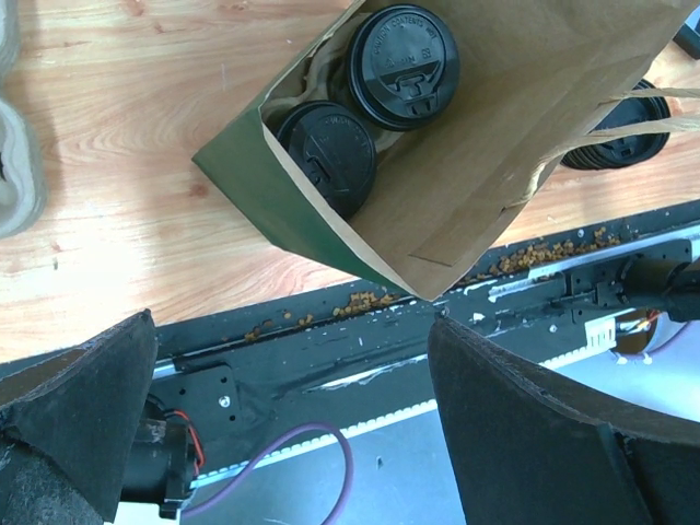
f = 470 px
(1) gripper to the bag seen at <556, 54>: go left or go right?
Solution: Right, that's it.
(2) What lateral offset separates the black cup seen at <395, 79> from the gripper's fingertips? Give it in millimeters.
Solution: From here, 73 mm right.
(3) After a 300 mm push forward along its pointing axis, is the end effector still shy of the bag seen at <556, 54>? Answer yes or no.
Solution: no
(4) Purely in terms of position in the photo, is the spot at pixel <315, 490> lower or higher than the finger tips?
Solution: In the photo, the spot at pixel <315, 490> appears lower than the finger tips.
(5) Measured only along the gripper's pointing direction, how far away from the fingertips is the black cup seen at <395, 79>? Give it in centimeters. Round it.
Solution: Around 24 cm to go.
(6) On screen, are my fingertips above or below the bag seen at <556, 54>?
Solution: In the picture, the fingertips are below the bag seen at <556, 54>.
